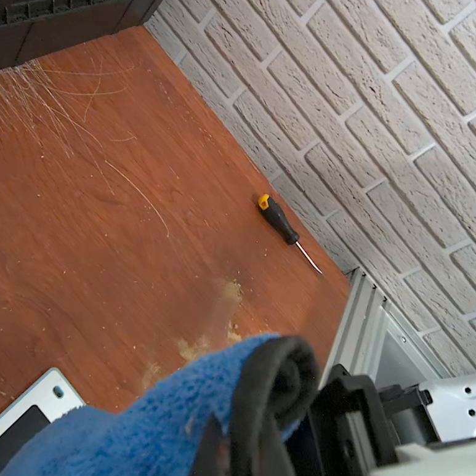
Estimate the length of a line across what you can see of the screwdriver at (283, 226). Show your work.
True size ≈ 16.1 cm
Endpoints: (260, 197), (322, 274)
Size in pixels = √((322 - 260)² + (274 - 197)²) = 99 px
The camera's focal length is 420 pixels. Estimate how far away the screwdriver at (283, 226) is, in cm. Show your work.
Depth = focal length × true size / size in pixels = 420 × 16.1 / 99 = 68.3 cm
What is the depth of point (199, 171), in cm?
60.2
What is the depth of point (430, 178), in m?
0.612
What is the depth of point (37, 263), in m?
0.390
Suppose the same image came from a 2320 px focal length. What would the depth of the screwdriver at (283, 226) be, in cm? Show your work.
Depth = focal length × true size / size in pixels = 2320 × 16.1 / 99 = 377.3 cm
